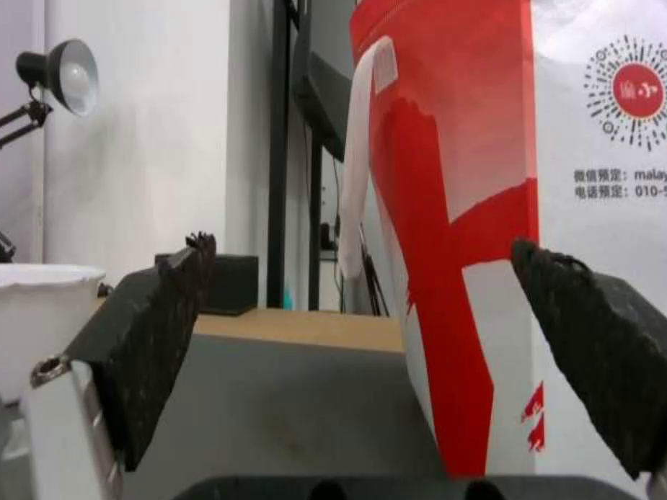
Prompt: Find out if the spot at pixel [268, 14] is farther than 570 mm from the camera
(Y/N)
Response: Y.

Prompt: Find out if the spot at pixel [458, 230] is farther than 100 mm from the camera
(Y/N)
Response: Y.

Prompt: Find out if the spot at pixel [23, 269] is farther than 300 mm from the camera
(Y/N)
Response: Y.

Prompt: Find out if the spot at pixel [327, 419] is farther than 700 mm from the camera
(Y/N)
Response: N.

